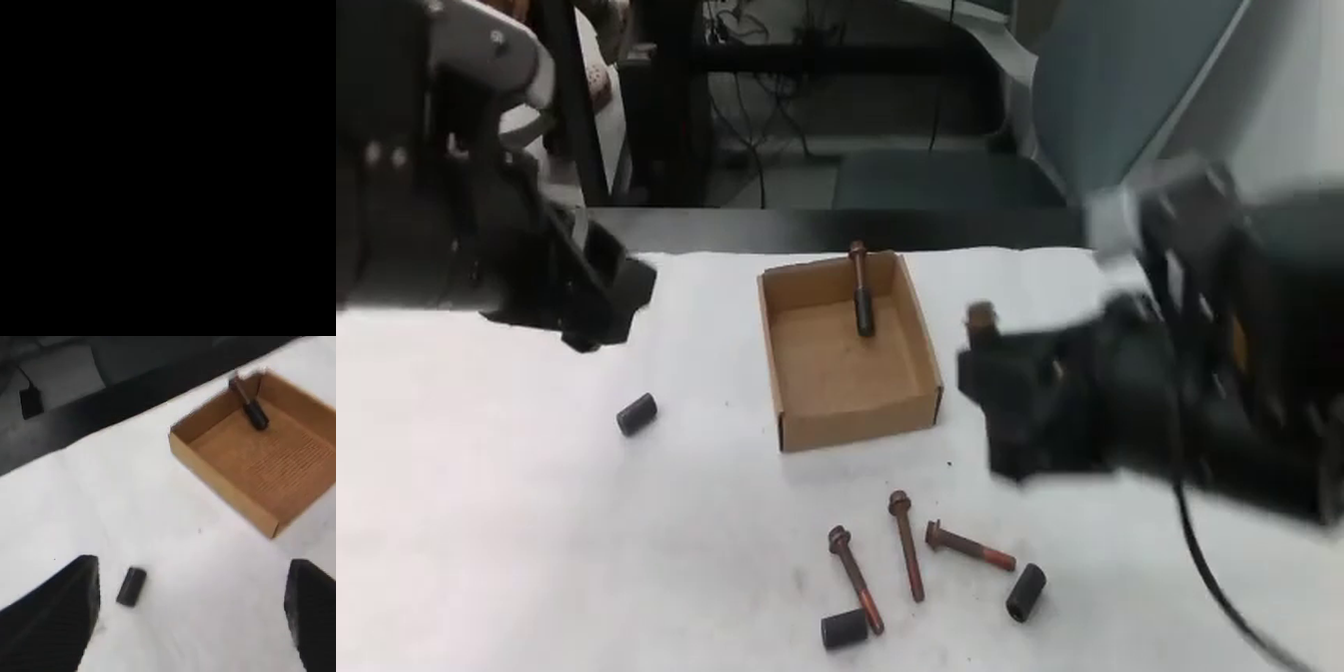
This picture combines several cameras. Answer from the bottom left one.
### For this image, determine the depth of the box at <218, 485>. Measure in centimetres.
It's roughly 35.4 centimetres from the lens.

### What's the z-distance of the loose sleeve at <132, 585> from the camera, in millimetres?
About 309 millimetres from the camera.

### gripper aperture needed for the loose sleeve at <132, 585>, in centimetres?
I'd put it at 1.9 centimetres.

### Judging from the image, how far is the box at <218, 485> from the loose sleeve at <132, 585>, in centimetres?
~12.8 centimetres

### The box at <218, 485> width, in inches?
6.4 inches wide.

